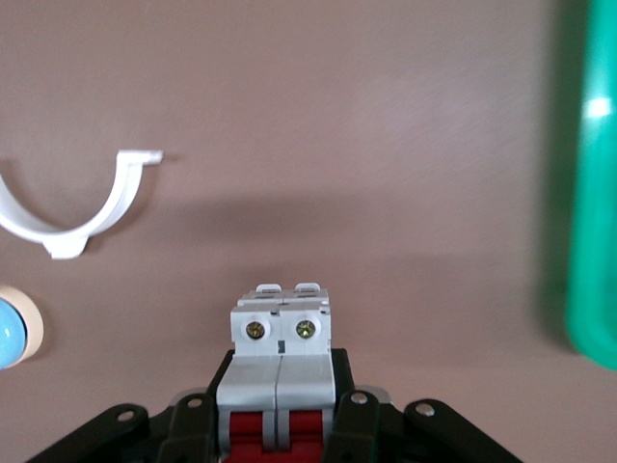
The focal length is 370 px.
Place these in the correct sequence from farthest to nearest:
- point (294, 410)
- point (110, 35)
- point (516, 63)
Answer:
point (110, 35)
point (516, 63)
point (294, 410)

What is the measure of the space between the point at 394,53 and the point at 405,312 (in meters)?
0.17

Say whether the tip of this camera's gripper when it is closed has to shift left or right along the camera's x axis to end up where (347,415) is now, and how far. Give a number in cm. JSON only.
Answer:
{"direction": "right", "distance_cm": 2.1}

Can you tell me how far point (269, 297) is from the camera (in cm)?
16.2

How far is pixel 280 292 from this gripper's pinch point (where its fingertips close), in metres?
0.03

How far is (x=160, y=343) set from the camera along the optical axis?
0.935 feet

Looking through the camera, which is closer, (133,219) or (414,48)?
(414,48)

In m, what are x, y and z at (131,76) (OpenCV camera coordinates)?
(-0.122, -0.107, 0.252)

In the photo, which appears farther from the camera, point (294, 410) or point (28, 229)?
point (28, 229)

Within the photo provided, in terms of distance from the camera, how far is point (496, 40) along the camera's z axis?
223 mm

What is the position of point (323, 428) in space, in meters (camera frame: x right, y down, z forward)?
(0.004, 0.061, 0.115)

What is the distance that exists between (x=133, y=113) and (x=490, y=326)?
28.6 cm

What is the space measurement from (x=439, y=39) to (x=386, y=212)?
0.11 meters

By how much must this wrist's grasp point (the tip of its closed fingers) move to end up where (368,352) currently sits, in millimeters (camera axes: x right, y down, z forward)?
(52, 26, 103)

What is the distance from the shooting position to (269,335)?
13.9 cm

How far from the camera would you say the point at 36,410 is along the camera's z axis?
30.9 cm

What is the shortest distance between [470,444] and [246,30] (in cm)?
24.8

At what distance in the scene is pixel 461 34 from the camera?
225 mm

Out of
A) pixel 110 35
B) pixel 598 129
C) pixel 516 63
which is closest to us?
pixel 598 129

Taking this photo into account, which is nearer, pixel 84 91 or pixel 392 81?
pixel 392 81

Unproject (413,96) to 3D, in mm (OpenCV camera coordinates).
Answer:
(65, -86, 234)

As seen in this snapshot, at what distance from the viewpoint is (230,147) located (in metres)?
0.25

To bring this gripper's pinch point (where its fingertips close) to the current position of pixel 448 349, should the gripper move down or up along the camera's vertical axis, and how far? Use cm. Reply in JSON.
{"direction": "down", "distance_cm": 2.2}

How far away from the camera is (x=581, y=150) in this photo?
20.7cm

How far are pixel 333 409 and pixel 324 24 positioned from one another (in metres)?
0.22

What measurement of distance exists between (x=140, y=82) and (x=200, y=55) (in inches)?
1.82

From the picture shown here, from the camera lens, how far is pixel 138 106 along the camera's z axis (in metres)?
0.26
